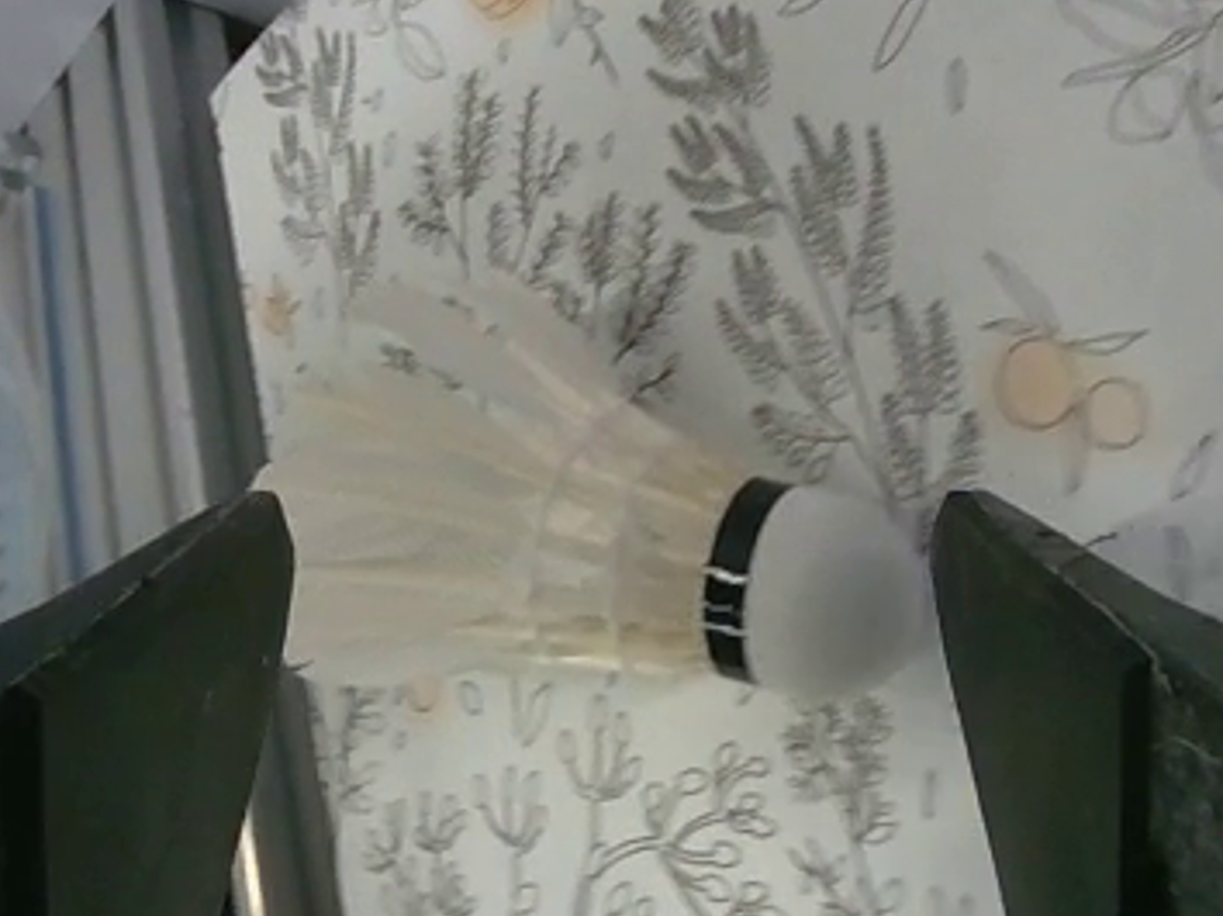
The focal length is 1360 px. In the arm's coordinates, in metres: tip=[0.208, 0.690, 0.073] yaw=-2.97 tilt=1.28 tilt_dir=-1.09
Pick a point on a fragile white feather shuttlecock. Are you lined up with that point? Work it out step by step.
Fragile white feather shuttlecock: pixel (485, 509)
Where the gripper would land if lowered straight down: (737, 548)
Gap right in the image ≈ -0.027 m
Gap up in the image ≈ 0.006 m
Image right, in the arm's axes = (cos(yaw), sin(yaw)) = (cos(-2.97), sin(-2.97)) = (-0.985, -0.171)
Image up, in the arm's axes = (-sin(yaw), cos(yaw)) = (0.171, -0.985)
Move = gap right × image right + gap up × image up = -0.027 × (-0.985, -0.171) + 0.006 × (0.171, -0.985) = (0.028, -0.001) m
New position = tip + move = (0.208, 0.690) + (0.028, -0.001) = (0.236, 0.689) m
Length of the move = √(0.028² + (-0.001)²) = 0.028 m
Lined up (within 0.02 m)? 0.028 ≥ 0.02, so no
